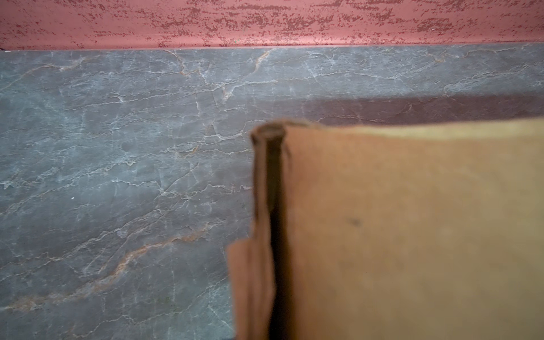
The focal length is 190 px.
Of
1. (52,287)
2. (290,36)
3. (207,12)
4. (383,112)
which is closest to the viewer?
(52,287)

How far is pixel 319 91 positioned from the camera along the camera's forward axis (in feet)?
0.82

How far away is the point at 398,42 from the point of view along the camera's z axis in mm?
298

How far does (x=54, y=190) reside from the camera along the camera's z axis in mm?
200

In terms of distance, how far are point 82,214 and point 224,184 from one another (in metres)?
0.14

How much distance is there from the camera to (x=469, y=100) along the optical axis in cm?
24.1

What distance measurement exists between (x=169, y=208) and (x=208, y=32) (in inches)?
10.22

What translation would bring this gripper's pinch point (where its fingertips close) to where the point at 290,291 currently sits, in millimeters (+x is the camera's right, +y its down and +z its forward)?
(14, 30, 37)

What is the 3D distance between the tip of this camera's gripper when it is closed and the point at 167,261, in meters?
0.12

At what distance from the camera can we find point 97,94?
0.25 metres

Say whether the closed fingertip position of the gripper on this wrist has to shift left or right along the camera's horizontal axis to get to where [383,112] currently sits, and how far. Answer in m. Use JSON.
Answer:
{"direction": "right", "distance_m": 0.140}

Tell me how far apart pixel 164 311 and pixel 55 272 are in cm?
10.7

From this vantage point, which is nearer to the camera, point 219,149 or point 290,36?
point 219,149

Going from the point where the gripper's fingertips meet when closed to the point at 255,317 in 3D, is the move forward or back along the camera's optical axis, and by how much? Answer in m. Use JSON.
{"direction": "back", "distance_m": 0.029}

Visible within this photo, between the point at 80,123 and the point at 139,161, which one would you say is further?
the point at 80,123

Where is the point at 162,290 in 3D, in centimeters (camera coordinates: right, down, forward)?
(-9.2, 9.7, 16.3)

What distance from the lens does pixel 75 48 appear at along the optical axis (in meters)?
0.29

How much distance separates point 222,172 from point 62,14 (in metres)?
0.34

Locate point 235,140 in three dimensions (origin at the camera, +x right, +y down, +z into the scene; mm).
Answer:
(-40, -31, 222)

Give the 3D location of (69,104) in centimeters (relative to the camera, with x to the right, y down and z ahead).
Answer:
(-26.0, -7.7, 24.7)

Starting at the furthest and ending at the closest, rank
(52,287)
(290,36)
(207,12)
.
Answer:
1. (290,36)
2. (207,12)
3. (52,287)

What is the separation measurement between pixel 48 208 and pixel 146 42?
0.26 m

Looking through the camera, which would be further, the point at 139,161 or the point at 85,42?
the point at 85,42

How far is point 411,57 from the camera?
0.27 m

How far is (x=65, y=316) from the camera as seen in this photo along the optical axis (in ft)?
0.51

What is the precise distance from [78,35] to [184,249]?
373 mm

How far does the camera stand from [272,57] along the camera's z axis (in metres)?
0.28
